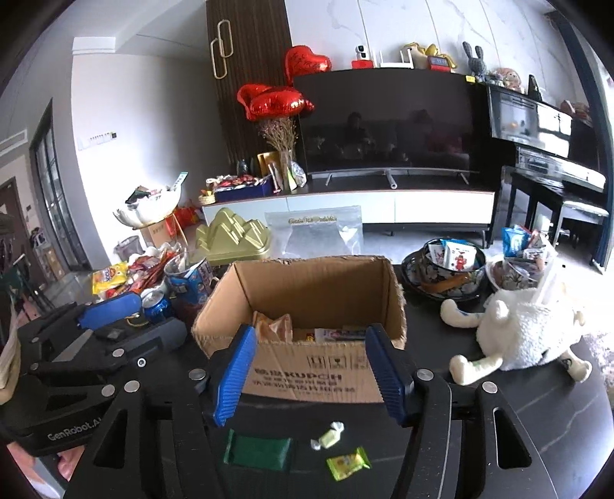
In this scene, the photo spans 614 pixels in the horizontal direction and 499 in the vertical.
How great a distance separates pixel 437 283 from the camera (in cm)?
40.8

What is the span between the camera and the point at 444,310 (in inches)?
14.80

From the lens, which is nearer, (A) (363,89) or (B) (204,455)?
(B) (204,455)

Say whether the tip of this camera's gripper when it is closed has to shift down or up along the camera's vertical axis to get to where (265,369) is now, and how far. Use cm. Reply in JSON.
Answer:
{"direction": "down", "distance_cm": 8.9}

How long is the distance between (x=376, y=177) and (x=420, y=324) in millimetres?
1308

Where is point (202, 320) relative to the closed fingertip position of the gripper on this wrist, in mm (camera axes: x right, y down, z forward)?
(-134, 32, 133)

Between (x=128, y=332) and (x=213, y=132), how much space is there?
361.2 cm

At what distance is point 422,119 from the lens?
120.9 cm

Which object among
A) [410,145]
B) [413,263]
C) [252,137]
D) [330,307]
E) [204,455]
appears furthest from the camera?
[252,137]

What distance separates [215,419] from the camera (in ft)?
0.211

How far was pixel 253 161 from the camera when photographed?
1.616m

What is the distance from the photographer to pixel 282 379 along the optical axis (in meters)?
0.269

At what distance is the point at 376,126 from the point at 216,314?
1.506m

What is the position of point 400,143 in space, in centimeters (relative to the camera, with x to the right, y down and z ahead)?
(59.1, -80.1, 134.6)

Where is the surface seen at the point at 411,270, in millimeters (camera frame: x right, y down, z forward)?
(232, 13, 513)

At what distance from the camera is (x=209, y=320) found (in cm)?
28.0

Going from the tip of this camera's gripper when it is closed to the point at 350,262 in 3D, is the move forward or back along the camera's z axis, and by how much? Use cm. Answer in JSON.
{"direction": "forward", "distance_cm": 20.3}

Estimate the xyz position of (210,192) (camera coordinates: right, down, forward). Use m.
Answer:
(-0.709, -0.502, 1.500)

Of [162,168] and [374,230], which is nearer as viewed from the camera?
[374,230]

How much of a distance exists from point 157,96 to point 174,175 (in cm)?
106.9

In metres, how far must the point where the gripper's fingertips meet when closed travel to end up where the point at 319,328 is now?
0.269

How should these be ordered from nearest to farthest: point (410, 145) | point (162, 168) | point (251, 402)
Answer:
1. point (251, 402)
2. point (410, 145)
3. point (162, 168)

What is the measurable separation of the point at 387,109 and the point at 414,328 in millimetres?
1425

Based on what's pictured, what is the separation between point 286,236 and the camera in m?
0.504

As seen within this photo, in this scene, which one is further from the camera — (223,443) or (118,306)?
(223,443)

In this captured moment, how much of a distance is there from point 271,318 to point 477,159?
1725 millimetres

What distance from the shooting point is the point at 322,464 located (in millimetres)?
215
